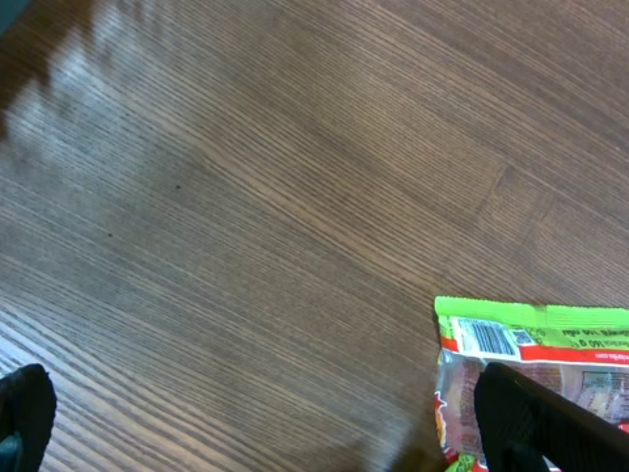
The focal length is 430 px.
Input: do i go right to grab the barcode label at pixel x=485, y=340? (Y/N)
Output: Y
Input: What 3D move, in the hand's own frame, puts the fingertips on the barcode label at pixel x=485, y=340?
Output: 132 mm right; 96 mm down; 132 mm forward
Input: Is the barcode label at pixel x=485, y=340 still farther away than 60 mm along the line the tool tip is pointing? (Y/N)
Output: Y
